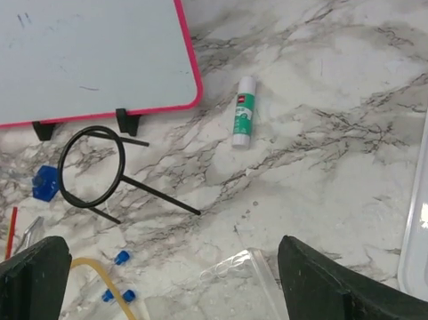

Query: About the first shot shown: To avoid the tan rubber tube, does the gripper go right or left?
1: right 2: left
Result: 1: right
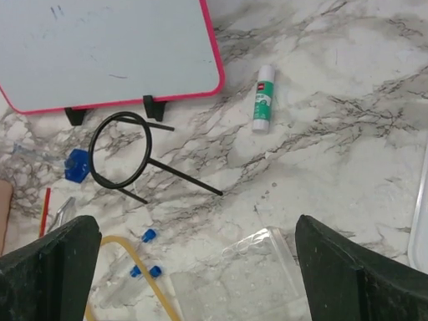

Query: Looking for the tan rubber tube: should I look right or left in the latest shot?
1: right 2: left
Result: 2: left
